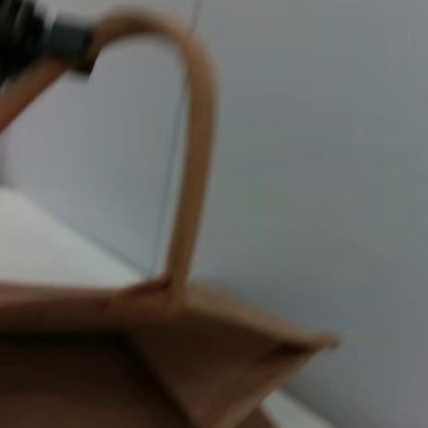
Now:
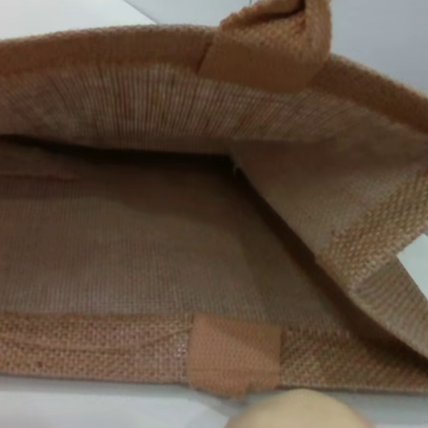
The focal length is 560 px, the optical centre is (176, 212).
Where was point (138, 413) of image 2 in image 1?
out of view
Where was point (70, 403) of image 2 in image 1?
out of view
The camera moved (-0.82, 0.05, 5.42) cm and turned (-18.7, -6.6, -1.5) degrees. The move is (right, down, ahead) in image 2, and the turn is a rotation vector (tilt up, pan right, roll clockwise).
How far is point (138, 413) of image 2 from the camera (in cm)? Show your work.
Same point in image 1: out of view, so can't triangulate
Estimated depth ~ 23.1 cm
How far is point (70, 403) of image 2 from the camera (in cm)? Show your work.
Same point in image 1: out of view, so can't triangulate
Estimated depth ~ 23.0 cm
